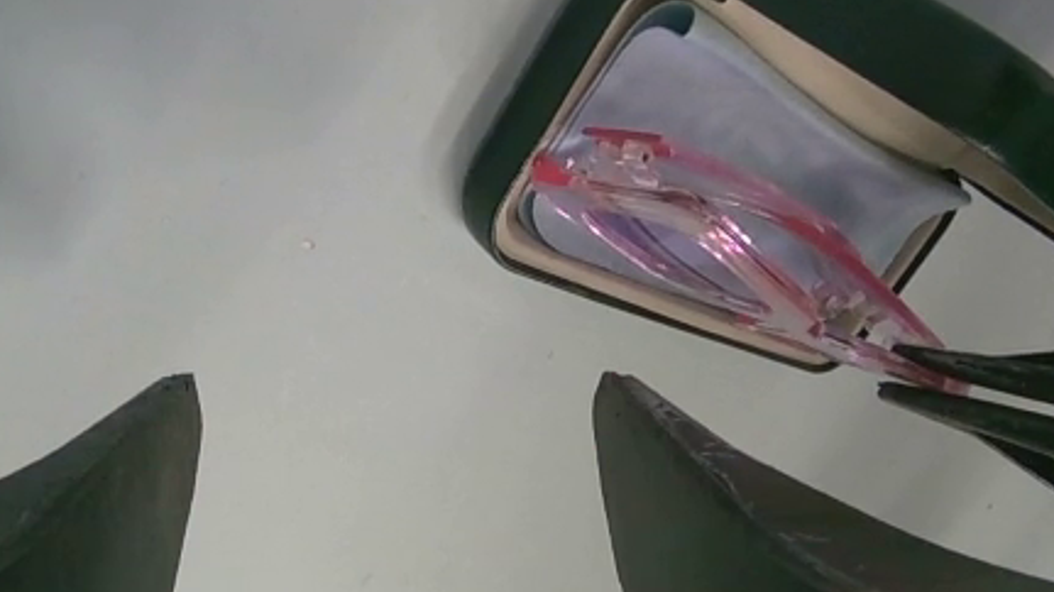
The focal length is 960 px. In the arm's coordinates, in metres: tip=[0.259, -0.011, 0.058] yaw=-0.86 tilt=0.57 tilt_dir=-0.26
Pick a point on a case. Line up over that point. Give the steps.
Case: at (915, 77)
Where the gripper would land: (278, 233)
Gap right in the picture ~ 0.072 m
Gap up in the picture ~ 0.044 m
Picture right, in the arm's axes = (cos(yaw), sin(yaw)) = (cos(-0.86), sin(-0.86)) = (0.652, -0.758)
Picture up, in the arm's axes = (-sin(yaw), cos(yaw)) = (0.758, 0.652)
Move = gap right * picture right + gap up * picture up = 0.072 * (0.652, -0.758) + 0.044 * (0.758, 0.652) = (0.080, -0.026) m
Goal = tip + move = (0.259, -0.011) + (0.080, -0.026) = (0.339, -0.037) m
Distance to move = sqrt(0.080**2 + (-0.026)**2) = 0.084 m
Lined up before moving (within 0.02 m)? 0.084 >= 0.02, so no
